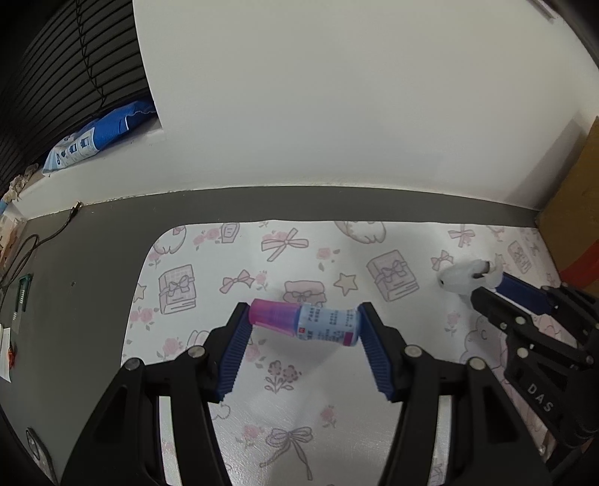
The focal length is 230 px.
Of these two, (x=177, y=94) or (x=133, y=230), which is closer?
(x=177, y=94)

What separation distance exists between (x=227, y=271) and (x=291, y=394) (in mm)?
111

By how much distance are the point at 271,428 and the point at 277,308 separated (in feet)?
0.304

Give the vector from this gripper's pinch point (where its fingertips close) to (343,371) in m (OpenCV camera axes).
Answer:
(0.027, 0.052, 0.012)

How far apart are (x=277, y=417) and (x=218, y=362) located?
0.307 feet

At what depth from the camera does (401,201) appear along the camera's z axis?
23.3cm

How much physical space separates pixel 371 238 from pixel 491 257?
14.9cm

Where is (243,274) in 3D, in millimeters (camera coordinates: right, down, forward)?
(-51, 23, 184)

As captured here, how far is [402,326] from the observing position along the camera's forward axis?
0.159 m

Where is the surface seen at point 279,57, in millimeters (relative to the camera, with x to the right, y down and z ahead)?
(-19, -145, 130)

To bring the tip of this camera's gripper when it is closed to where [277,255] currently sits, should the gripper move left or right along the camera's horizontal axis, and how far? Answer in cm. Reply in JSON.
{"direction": "left", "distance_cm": 2.3}

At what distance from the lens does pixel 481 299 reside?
0.123 meters

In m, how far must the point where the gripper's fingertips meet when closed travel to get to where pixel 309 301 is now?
0.042

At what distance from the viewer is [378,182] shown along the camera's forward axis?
0.243 meters

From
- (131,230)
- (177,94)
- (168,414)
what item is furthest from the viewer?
(131,230)

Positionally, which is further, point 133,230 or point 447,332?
point 133,230

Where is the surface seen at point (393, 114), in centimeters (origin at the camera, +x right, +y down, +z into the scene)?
(7.9, -11.9, 17.1)

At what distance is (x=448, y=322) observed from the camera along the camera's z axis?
15.9 cm

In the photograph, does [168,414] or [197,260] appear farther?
[197,260]

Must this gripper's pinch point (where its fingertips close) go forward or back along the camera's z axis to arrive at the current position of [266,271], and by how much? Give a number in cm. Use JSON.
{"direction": "forward", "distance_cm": 5.5}

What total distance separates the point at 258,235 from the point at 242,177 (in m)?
0.075

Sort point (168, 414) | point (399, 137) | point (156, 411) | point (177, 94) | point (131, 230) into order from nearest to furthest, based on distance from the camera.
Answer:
point (156, 411), point (168, 414), point (177, 94), point (399, 137), point (131, 230)

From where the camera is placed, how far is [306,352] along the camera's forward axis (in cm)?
15.0

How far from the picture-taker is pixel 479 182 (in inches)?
8.84

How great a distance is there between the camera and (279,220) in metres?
0.215

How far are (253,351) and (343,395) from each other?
7.1cm

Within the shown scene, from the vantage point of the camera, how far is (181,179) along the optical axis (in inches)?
9.02
